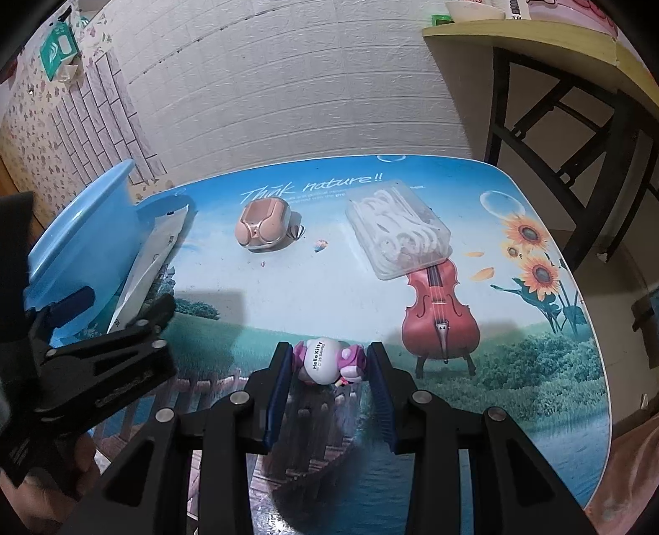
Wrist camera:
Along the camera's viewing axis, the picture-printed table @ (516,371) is 10 centimetres out.
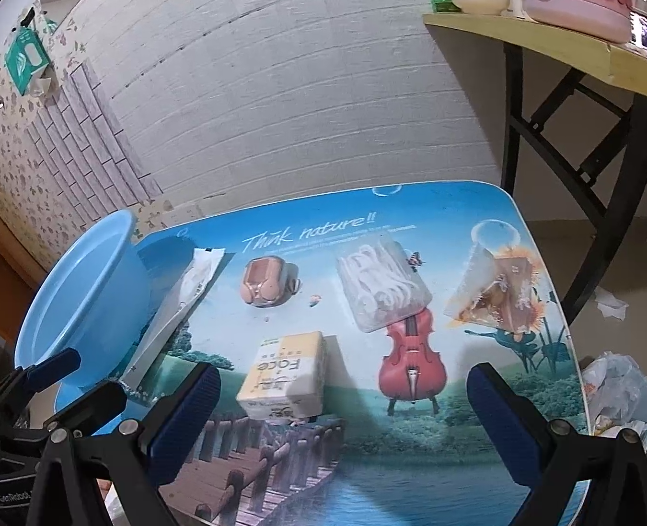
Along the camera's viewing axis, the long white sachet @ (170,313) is 28 centimetres out.
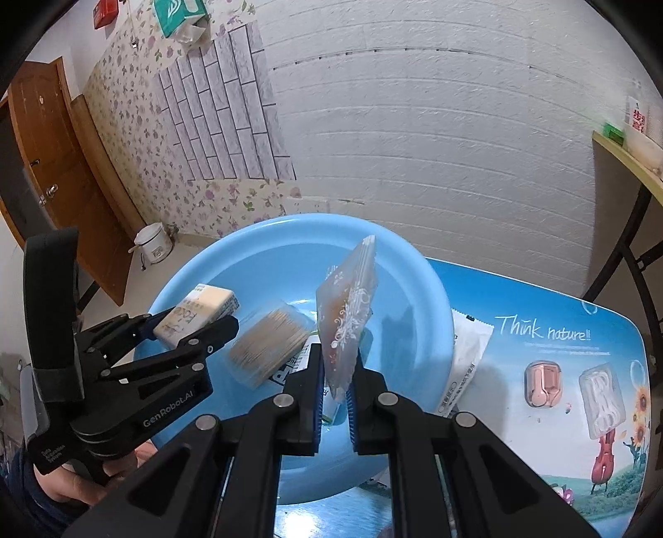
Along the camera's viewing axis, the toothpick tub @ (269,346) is 25 centimetres out.
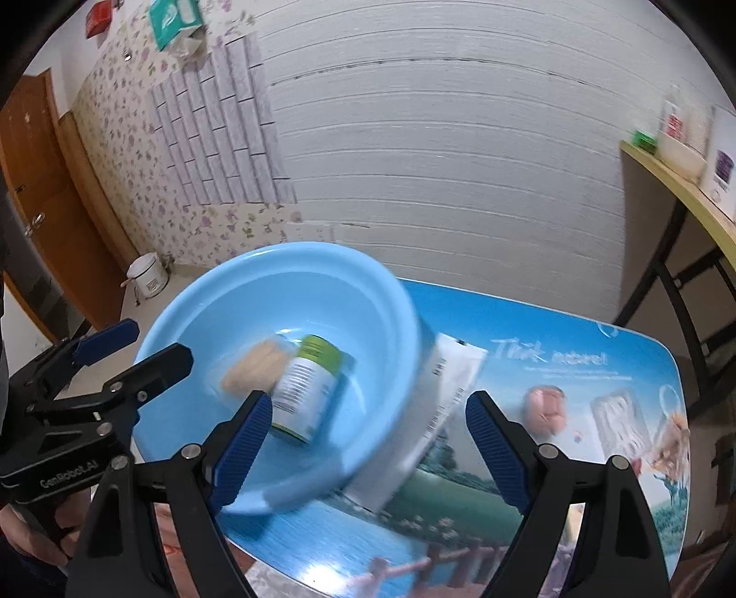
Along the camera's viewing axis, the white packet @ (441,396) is 24 centimetres out.
